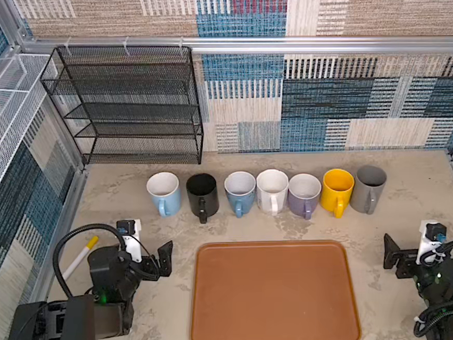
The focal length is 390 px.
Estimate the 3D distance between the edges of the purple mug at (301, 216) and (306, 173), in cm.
11.8
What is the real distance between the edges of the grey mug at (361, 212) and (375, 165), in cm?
13.4
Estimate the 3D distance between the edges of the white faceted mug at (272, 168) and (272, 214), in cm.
12.9
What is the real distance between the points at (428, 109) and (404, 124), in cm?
7.7
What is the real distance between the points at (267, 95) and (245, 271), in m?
0.495
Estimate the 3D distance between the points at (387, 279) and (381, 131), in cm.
48.0
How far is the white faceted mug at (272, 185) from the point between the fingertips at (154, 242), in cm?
34.1
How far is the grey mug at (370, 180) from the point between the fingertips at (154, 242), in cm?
56.5
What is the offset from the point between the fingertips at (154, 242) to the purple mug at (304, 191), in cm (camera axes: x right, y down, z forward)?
38.0, -12.2, 15.4
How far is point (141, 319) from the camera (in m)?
0.908
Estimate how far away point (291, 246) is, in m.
1.029
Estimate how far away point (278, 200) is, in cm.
99.3
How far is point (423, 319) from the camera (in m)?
0.737
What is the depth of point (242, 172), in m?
1.049
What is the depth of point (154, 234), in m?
1.057
